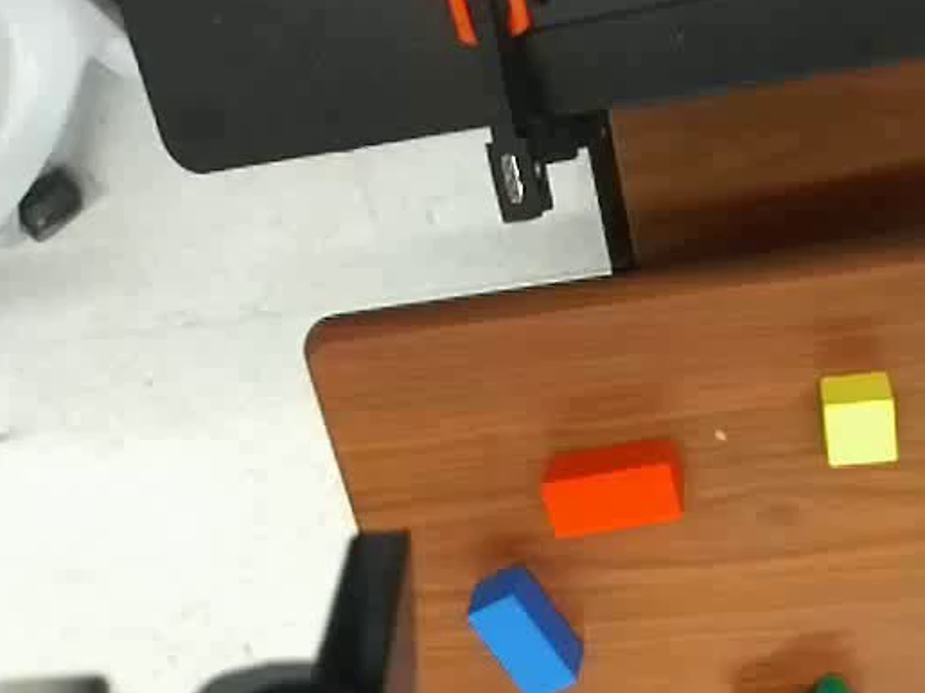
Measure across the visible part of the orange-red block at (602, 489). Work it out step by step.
Physical size ~ 6.7 cm
Opposite edges: (542, 499), (681, 478)
Size in the image = sqrt((681 - 542)**2 + (499 - 478)**2) = 141 px
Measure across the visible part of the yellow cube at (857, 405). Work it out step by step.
Physical size ~ 4.1 cm
Opposite edges: (855, 374), (863, 463)
Size in the image = sqrt((863 - 855)**2 + (463 - 374)**2) = 89 px
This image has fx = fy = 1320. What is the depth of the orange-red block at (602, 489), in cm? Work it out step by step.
Depth = focal length * physical size / size in the image = 1320 * 6.7 / 141 = 62.7 cm
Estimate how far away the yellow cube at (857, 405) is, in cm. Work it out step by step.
Depth = focal length * physical size / size in the image = 1320 * 4.1 / 89 = 60.8 cm
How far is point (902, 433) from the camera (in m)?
0.605
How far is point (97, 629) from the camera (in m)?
1.737
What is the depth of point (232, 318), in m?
1.518
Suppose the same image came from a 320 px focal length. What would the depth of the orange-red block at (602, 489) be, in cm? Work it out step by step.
Depth = focal length * physical size / size in the image = 320 * 6.7 / 141 = 15.2 cm
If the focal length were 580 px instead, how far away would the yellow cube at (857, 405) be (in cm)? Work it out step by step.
Depth = focal length * physical size / size in the image = 580 * 4.1 / 89 = 26.7 cm
